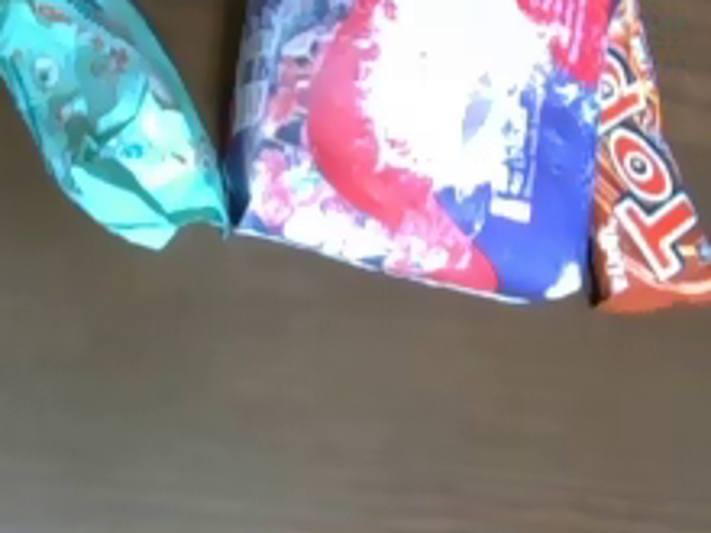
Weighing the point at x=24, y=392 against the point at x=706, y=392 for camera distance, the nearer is the point at x=24, y=392.
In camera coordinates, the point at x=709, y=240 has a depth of 451mm.
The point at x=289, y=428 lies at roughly 383mm from the camera.
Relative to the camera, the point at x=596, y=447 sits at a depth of 421mm.
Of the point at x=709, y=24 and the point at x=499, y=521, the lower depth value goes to the point at x=499, y=521.
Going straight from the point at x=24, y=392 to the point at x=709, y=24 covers 319mm.
